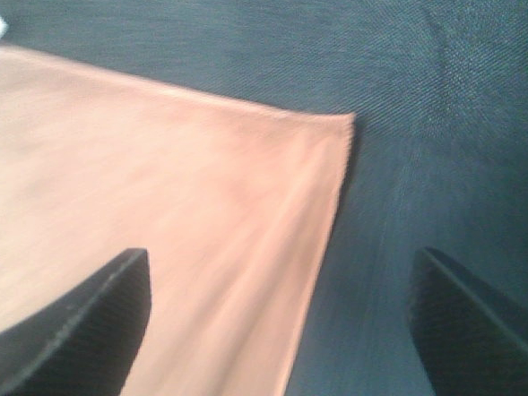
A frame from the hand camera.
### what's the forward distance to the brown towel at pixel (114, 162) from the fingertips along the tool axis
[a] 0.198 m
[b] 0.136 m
b

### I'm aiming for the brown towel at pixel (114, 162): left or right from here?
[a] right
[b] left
b

